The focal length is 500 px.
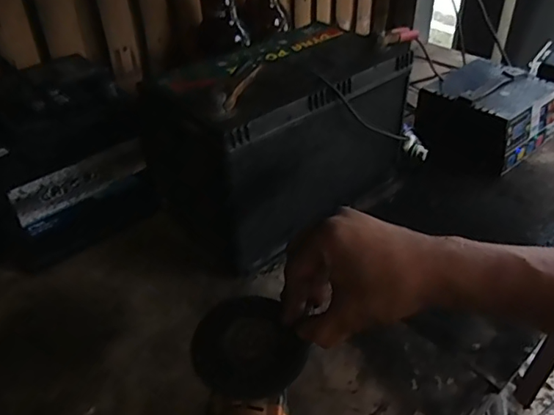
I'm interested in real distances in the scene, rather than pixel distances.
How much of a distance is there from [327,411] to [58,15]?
0.609 meters

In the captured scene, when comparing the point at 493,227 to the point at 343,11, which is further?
the point at 343,11

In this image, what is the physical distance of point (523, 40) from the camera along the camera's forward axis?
160.3 centimetres

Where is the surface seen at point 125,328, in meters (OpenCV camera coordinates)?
(-0.166, 0.134, 0.547)

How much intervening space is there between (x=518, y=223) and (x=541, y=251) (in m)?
0.365

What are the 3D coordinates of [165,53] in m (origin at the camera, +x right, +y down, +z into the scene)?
(-0.180, -0.249, 0.803)

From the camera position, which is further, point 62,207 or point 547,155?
point 547,155

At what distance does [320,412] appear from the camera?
463 mm

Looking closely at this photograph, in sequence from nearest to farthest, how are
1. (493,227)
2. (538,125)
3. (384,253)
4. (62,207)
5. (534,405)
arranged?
(384,253), (62,207), (493,227), (538,125), (534,405)

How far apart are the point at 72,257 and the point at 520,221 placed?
1.980 feet

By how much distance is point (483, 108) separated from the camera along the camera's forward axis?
0.717 meters

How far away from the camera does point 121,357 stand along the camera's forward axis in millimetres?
519

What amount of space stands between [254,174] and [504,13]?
0.877m

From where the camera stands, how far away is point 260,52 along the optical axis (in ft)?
2.082

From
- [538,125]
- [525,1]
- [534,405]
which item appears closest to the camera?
[538,125]

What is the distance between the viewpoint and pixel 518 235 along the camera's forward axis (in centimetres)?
67.1

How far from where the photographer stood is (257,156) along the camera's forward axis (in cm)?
51.7

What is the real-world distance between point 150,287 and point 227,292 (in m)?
0.094

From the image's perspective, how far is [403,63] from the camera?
0.618 meters

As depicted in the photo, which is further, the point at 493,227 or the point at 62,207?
the point at 493,227

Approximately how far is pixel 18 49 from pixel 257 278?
17.22 inches

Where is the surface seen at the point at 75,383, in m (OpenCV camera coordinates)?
(-0.203, 0.177, 0.499)

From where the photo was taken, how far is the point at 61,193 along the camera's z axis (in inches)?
23.42
